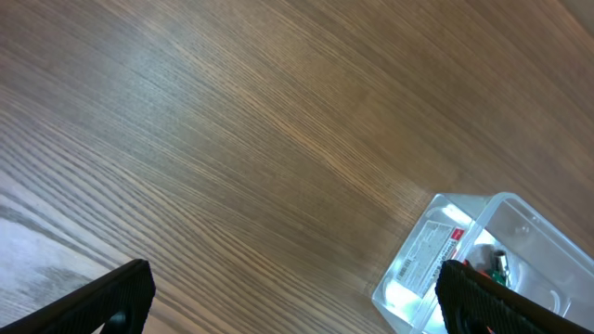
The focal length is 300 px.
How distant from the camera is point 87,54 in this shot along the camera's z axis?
288mm

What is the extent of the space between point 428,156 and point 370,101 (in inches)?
4.04

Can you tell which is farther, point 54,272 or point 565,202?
point 565,202

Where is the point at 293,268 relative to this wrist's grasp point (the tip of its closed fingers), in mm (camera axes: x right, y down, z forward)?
(-4, 81, 248)

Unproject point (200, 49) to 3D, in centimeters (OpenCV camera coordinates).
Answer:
(-10.1, -12.3, 31.1)

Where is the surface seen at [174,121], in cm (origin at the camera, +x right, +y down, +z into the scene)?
(-12.7, -4.8, 30.8)

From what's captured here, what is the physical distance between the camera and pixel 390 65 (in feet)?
1.186

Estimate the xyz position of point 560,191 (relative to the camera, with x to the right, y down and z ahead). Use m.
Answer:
(0.378, 0.034, 0.429)

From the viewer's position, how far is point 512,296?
0.225ft

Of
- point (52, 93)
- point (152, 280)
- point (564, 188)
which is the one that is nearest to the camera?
point (152, 280)

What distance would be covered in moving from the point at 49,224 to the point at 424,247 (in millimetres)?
381

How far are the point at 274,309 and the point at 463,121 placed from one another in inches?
13.02

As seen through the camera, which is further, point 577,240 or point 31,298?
point 577,240

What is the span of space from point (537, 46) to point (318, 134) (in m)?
0.340

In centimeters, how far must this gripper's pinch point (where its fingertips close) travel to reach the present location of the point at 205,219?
24.4

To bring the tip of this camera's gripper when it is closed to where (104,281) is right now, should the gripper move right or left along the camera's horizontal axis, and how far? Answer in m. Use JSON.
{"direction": "left", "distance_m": 0.048}

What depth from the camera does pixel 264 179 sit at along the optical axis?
0.331 meters

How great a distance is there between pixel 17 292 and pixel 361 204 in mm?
357

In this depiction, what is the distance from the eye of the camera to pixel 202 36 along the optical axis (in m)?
0.311

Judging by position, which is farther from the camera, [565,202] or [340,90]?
[565,202]

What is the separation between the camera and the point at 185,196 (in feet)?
1.026

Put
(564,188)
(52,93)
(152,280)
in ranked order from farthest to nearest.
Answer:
1. (564,188)
2. (52,93)
3. (152,280)

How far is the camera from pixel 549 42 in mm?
415

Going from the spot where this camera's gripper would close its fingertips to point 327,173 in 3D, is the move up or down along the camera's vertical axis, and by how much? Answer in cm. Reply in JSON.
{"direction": "up", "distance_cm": 2.7}

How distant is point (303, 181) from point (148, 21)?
0.749 feet

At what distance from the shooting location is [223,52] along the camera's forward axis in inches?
12.47

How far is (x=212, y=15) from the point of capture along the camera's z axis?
313mm
